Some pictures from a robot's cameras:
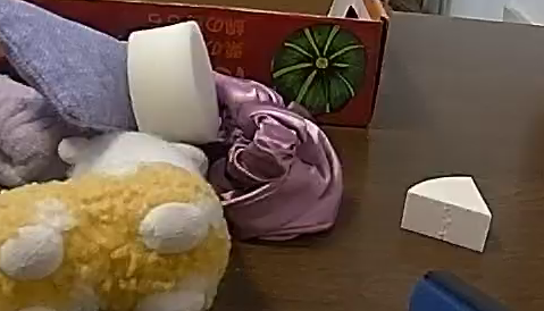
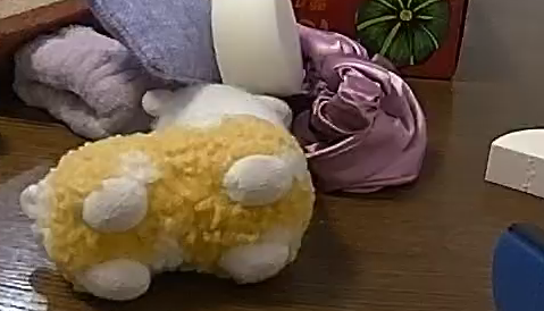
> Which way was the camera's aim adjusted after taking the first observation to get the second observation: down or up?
down
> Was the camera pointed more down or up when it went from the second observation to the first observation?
up
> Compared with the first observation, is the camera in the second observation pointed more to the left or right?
left
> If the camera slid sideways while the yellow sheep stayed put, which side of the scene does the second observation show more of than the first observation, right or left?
left
